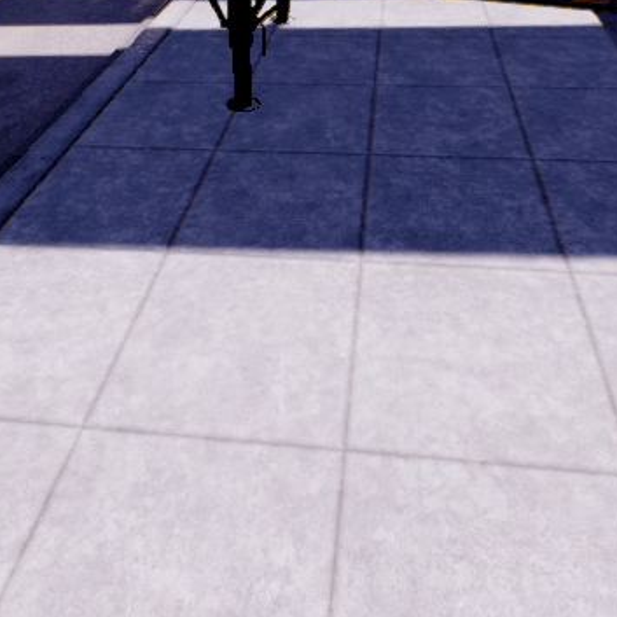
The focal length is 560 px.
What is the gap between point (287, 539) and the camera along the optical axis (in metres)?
2.41

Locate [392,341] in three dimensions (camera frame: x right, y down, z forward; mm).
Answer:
(451, 158, 3043)

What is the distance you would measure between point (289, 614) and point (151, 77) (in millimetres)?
4975

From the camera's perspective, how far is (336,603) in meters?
2.25

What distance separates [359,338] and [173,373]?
988 mm

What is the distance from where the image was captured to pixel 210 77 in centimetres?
539

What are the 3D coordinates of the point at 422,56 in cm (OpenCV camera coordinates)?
(119, -264, 551)

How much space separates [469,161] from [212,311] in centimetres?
230

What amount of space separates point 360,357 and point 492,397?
0.67 m

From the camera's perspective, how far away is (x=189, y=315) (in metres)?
3.25

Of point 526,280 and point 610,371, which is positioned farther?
point 526,280

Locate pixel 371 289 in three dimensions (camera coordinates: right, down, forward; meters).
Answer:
(0.37, -0.13, 3.31)

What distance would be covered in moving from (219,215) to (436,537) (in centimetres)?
242

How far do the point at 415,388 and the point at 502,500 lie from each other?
0.62m

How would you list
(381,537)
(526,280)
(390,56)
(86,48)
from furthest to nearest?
(86,48), (390,56), (526,280), (381,537)

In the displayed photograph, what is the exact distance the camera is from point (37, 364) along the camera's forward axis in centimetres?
307

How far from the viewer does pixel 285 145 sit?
444 cm

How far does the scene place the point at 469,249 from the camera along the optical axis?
350 cm

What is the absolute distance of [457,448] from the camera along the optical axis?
262 cm

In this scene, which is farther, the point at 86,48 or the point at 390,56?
the point at 86,48

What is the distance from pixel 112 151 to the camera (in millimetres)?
4513

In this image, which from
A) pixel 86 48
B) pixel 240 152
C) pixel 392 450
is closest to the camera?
pixel 392 450

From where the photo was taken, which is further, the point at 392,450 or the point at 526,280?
the point at 526,280
